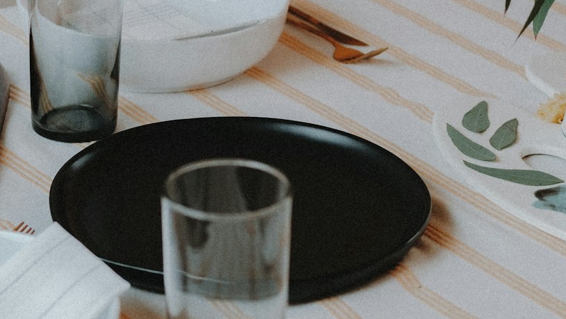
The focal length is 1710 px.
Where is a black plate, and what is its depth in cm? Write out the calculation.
Location: (319, 173)
Edge pixels: (53, 186), (428, 208)
Size in the image = √((428 − 53)² + (208 − 186)²) = 376 px
True size ≈ 25.6 cm
Distance from the camera = focal length × true size / size in the image = 1710 × 25.6 / 376 = 116.4 cm
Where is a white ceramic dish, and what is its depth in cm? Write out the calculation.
Location: (192, 18)
Edge pixels: (25, 12), (286, 12)
Size in the image = 286 − 25 = 261 px
True size ≈ 21.5 cm
Distance from the camera = focal length × true size / size in the image = 1710 × 21.5 / 261 = 140.9 cm
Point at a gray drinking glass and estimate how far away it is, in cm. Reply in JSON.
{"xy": [227, 303], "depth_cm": 91.1}
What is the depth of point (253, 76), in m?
1.356
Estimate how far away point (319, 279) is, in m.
1.065
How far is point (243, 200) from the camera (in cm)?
94.1
